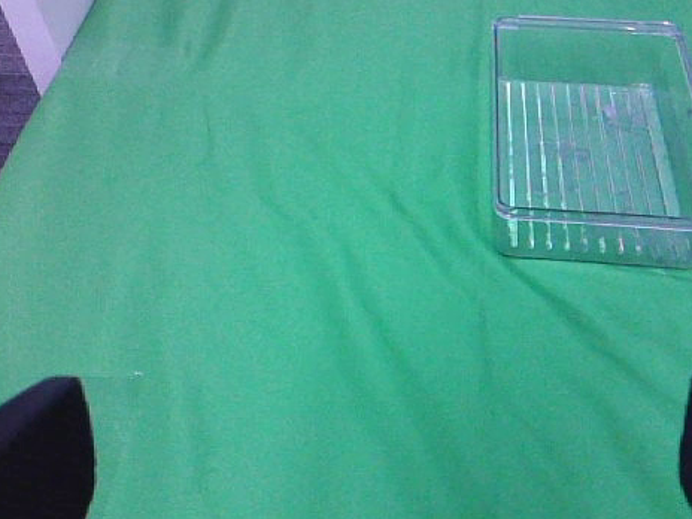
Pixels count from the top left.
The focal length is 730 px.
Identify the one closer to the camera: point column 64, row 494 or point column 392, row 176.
Point column 64, row 494
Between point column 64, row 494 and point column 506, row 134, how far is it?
~447 millimetres
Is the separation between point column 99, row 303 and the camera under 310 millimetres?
No
